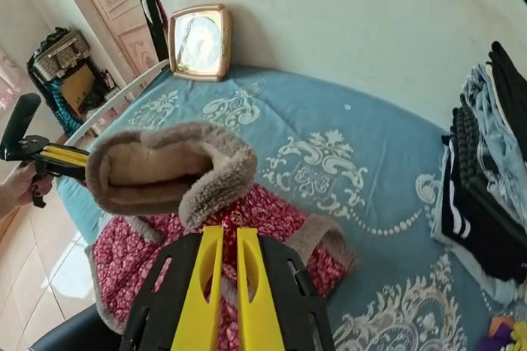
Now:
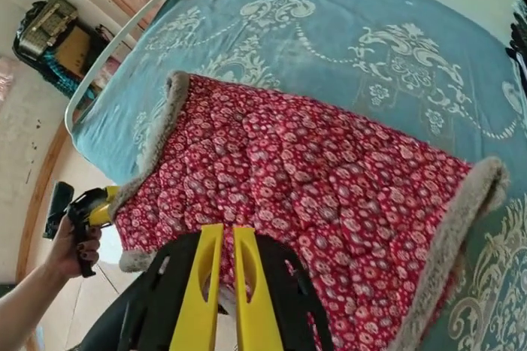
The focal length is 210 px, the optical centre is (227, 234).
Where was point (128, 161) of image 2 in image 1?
[92, 220]
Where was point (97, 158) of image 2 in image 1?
[71, 207]
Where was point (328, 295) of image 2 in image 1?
hidden
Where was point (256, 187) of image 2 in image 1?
hidden
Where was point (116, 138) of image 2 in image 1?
[88, 197]
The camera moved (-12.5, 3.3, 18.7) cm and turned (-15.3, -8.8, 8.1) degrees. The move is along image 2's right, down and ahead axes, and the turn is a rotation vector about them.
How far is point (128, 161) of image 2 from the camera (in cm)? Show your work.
In image 1: (92, 220)
Lens distortion: too large to triangulate
Estimated depth ≈ 57.0 cm
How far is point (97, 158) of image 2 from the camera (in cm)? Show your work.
In image 1: (71, 207)
Lens distortion: too large to triangulate
Estimated depth ≈ 66.7 cm
